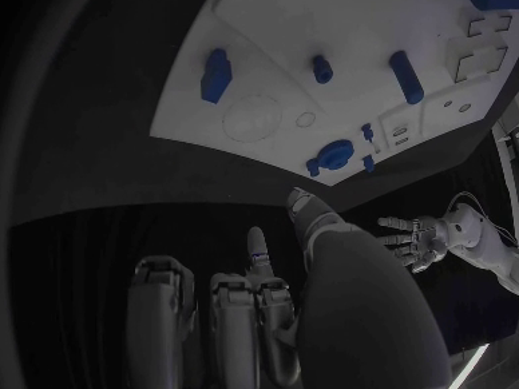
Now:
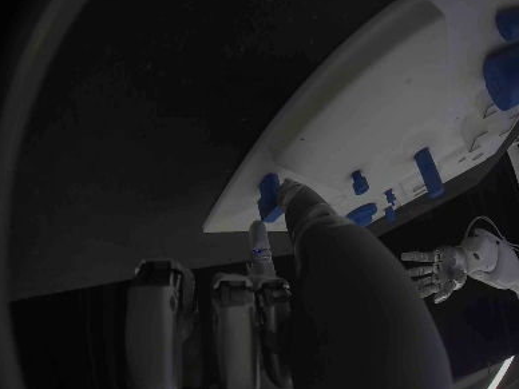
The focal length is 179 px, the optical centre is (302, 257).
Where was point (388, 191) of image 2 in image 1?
[366, 126]
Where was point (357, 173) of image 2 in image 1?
[320, 58]
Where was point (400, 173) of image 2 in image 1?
[376, 86]
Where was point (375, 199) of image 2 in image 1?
[350, 135]
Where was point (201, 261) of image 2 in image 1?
[156, 192]
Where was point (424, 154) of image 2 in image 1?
[402, 58]
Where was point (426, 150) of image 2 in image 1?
[403, 54]
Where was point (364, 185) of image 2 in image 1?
[327, 70]
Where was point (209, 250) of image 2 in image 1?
[163, 175]
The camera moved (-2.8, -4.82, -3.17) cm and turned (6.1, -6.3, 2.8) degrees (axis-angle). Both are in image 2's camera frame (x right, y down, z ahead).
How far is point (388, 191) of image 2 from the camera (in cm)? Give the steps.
Same point in image 1: (366, 126)
Lens distortion: too large to triangulate
Estimated depth ≈ 25.6 cm
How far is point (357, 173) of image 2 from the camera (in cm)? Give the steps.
Same point in image 1: (320, 58)
Lens distortion: too large to triangulate
Estimated depth ≈ 14.3 cm
